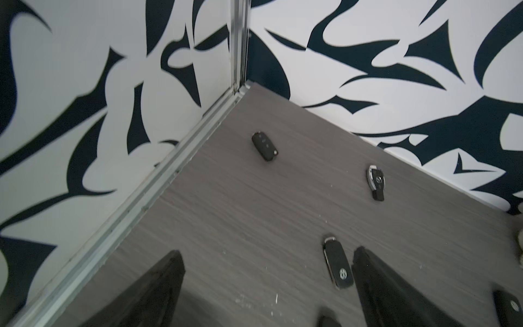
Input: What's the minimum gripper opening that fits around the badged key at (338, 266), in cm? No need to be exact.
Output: 4 centimetres
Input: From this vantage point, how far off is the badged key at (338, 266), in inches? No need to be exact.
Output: 12 inches
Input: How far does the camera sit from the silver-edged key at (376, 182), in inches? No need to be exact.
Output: 16 inches
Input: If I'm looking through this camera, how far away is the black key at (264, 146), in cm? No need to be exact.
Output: 39 centimetres
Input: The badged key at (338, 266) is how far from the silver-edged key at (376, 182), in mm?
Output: 195 millimetres
